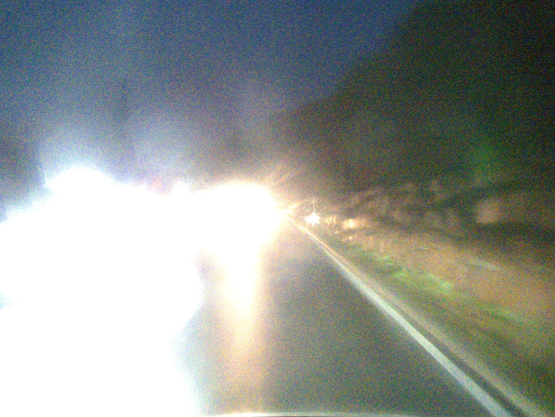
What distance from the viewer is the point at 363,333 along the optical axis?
692cm

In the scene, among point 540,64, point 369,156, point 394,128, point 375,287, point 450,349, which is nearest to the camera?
point 450,349

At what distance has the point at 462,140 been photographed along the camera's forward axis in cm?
2225

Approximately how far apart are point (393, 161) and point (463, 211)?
29.6m

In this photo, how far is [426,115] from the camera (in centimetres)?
2684

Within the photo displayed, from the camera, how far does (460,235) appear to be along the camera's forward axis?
9687 millimetres

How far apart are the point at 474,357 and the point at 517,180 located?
9.73ft

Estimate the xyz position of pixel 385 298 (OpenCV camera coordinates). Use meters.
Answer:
(1.85, 1.46, 9.53)

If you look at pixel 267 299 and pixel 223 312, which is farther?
pixel 267 299

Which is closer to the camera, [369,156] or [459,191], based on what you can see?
[459,191]

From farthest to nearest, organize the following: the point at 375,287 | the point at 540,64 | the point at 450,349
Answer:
the point at 540,64 > the point at 375,287 > the point at 450,349

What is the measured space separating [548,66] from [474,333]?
1235cm

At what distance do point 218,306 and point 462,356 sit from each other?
404cm

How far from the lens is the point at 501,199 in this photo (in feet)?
25.9

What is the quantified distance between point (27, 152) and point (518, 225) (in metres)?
71.8

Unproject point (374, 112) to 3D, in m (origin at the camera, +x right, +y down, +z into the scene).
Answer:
(9.98, -9.37, 57.07)

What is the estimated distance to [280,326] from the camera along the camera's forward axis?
23.7 feet

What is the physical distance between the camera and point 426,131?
27.6 metres

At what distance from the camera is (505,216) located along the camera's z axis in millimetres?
7769

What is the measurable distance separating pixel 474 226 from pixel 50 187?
251 feet

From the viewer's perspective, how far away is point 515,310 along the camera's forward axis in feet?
23.0

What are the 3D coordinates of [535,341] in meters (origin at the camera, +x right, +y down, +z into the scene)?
(2.67, 1.31, 5.73)

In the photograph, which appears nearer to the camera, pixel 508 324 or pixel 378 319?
pixel 508 324
